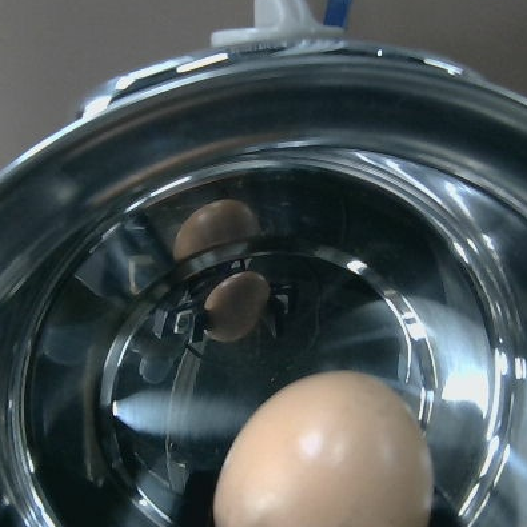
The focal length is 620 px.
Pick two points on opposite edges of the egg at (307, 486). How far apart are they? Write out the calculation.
True size ~ 4.6 cm
Endpoints: (216, 486), (432, 486)
Size in pixels = 432 - 216 = 216 px
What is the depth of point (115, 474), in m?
0.237
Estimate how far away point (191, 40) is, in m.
0.261
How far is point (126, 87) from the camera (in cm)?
14.1
